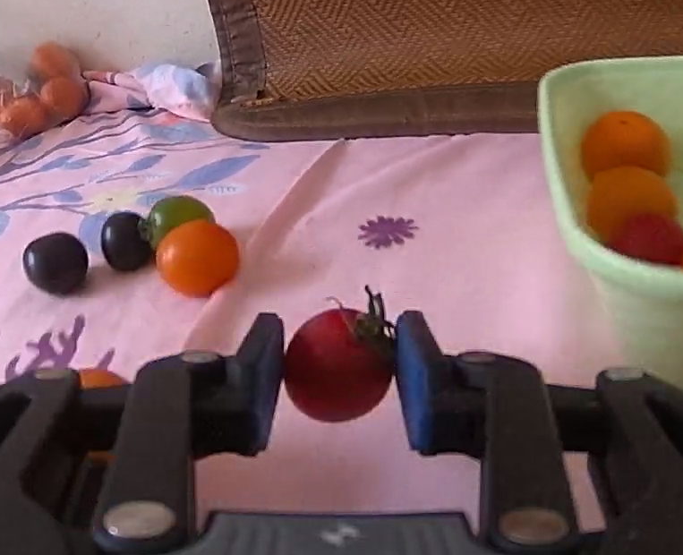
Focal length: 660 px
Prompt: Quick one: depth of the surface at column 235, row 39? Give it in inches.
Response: Around 18.4 in.

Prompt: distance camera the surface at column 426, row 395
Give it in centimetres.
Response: 10.4 cm.

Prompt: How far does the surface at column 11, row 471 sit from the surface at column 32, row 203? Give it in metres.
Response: Estimated: 0.335 m.

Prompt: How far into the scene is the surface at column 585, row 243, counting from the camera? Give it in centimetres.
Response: Close to 15.5 cm.

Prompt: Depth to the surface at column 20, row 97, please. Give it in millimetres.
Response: Looks like 487 mm.

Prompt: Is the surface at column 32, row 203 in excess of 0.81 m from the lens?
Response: No.

